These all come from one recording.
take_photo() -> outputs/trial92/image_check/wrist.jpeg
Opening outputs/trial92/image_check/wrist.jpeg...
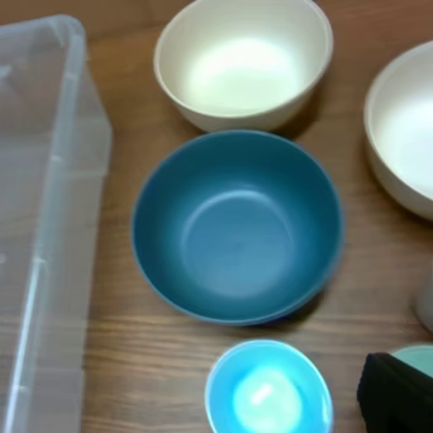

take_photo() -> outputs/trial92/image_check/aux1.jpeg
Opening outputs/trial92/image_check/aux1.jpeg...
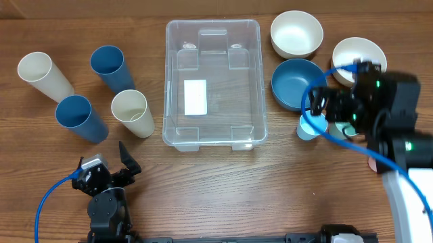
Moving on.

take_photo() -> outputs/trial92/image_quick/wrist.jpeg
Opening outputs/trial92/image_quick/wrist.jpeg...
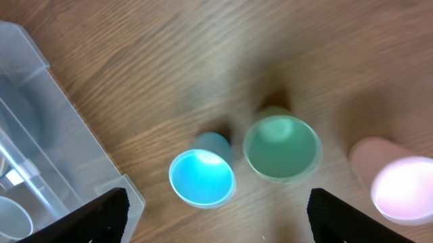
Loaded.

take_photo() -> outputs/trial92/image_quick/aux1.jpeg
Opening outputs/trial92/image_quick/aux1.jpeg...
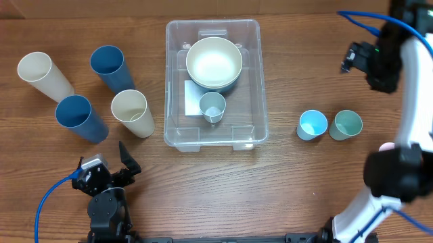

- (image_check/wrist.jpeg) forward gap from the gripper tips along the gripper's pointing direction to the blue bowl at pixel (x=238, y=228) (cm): 28.3
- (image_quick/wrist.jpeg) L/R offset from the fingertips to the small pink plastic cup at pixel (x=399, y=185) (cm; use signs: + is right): 20.9
